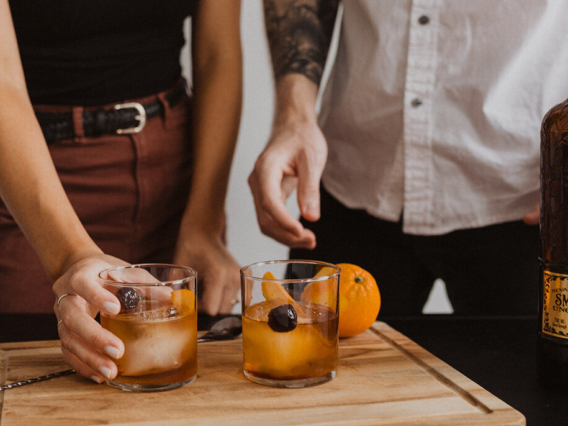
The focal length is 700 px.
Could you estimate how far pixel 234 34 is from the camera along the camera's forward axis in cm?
155

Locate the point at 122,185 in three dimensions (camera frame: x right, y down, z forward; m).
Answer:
(-0.34, -0.06, 1.48)

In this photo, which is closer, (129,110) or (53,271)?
(53,271)

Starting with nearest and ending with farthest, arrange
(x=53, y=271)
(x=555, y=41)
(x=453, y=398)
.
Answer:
(x=453, y=398), (x=53, y=271), (x=555, y=41)

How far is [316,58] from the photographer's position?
5.08 feet

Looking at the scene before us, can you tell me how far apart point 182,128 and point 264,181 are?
1.50ft

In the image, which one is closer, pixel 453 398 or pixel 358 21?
pixel 453 398

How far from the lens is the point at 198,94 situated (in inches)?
61.9

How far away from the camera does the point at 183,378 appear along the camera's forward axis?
2.88 feet

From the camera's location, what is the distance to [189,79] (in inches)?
100

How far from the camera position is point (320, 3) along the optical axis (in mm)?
1603

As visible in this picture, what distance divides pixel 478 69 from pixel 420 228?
0.34 m

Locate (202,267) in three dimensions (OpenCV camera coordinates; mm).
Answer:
(-162, 108, 1379)

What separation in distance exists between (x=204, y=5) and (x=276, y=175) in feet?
1.90

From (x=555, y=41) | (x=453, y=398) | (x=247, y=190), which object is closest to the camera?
(x=453, y=398)

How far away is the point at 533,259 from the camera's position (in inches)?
55.4

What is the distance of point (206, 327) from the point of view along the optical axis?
1.19 metres

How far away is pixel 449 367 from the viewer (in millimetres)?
934

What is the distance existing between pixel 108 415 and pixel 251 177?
537 mm

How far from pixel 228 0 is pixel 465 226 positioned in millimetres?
713

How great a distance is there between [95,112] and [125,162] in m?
0.12

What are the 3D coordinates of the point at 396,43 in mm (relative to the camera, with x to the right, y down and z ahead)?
(231, -347, 1434)

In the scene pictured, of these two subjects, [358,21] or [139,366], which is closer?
[139,366]
